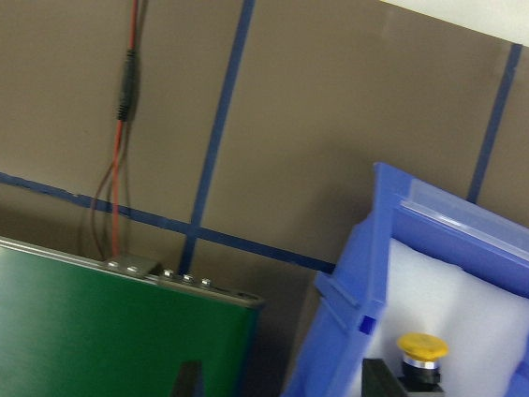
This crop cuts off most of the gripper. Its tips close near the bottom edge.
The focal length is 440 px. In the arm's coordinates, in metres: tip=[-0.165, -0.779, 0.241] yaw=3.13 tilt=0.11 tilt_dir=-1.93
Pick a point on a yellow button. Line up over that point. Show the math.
Yellow button: pixel (422, 346)
Spot straight below the gripper: (257, 298)
Gap right in the image ≈ 0.131 m
Gap up in the image ≈ -0.043 m
Image right, in the arm's axes = (cos(yaw), sin(yaw)) = (cos(3.13), sin(3.13)) = (-1.000, 0.012)
Image up, in the arm's axes = (-sin(yaw), cos(yaw)) = (-0.012, -1.000)
Move = gap right * image right + gap up * image up = 0.131 * (-1.000, 0.012) + (-0.043) * (-0.012, -1.000) = (-0.130, 0.045) m
Goal = tip + move = (-0.165, -0.779) + (-0.130, 0.045) = (-0.295, -0.734) m
Length of the move = sqrt((-0.130)^2 + 0.045^2) = 0.138 m
Already lined up (within 0.02 m)? 0.138 >= 0.02, so no
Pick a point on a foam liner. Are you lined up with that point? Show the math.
Foam liner: pixel (489, 316)
Spot straight below the gripper: (257, 298)
Gap right in the image ≈ 0.200 m
Gap up in the image ≈ -0.028 m
Image right, in the arm's axes = (cos(yaw), sin(yaw)) = (cos(3.13), sin(3.13)) = (-1.000, 0.012)
Image up, in the arm's axes = (-sin(yaw), cos(yaw)) = (-0.012, -1.000)
Move = gap right * image right + gap up * image up = 0.200 * (-1.000, 0.012) + (-0.028) * (-0.012, -1.000) = (-0.200, 0.030) m
Goal = tip + move = (-0.165, -0.779) + (-0.200, 0.030) = (-0.365, -0.749) m
Length of the move = sqrt((-0.200)^2 + 0.030^2) = 0.202 m
Lined up (within 0.02 m)? 0.202 >= 0.02, so no
